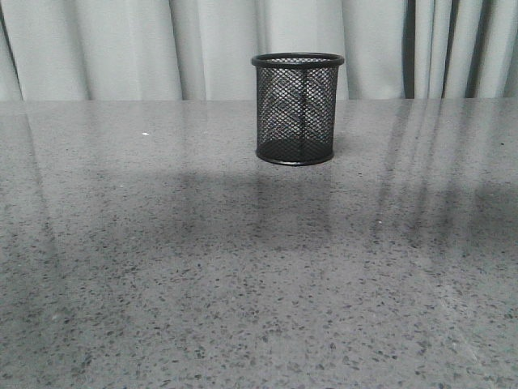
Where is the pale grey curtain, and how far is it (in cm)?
(50, 49), 63.7 cm
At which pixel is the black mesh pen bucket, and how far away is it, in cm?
(299, 132), 37.0 cm
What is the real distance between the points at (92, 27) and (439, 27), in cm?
57.5
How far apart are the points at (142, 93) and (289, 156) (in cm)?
39.1
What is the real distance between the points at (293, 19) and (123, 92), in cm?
31.8
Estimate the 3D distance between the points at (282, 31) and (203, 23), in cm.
12.5
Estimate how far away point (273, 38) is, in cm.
65.5
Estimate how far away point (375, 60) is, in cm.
68.6
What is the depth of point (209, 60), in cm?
64.9
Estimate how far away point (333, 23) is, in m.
0.62
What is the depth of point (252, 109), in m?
0.68
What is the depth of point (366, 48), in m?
0.68
